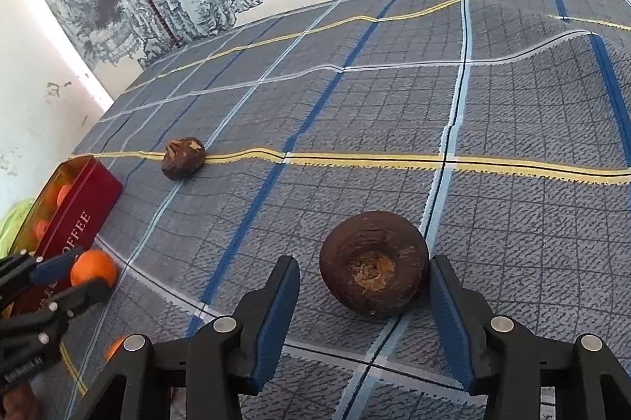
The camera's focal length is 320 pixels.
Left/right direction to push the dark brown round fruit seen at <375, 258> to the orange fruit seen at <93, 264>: left.
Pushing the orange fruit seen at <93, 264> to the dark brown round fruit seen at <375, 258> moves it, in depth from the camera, closer
